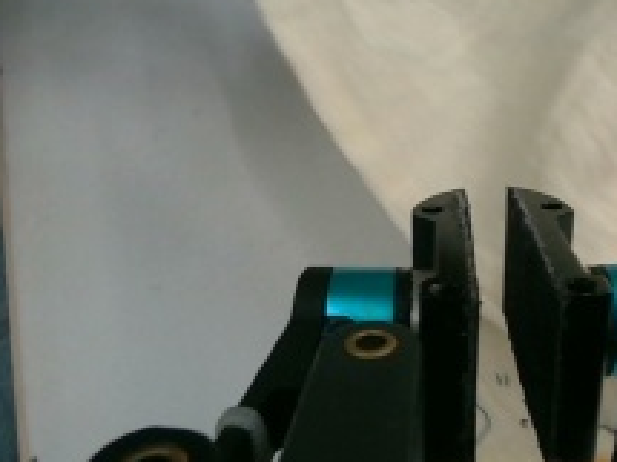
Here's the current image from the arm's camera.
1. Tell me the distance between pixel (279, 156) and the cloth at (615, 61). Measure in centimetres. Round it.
13 cm or so.
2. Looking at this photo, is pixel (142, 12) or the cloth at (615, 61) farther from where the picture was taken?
I'd go with pixel (142, 12).
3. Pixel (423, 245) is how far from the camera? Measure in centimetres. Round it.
The depth is 9 cm.
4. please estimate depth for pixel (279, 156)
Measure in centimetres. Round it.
Approximately 25 cm.
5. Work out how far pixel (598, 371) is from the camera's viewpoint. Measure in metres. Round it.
0.07 m.
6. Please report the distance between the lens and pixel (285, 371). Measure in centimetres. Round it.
Depth: 7 cm.
